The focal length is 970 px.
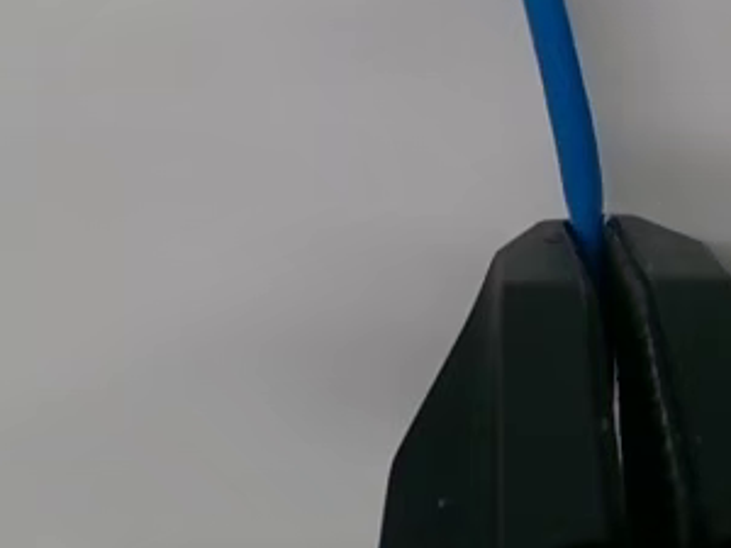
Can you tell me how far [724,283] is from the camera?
0.07m

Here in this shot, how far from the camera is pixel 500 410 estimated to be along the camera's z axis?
0.07 meters

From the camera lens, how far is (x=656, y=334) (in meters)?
0.07

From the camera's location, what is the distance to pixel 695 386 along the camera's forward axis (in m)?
0.07
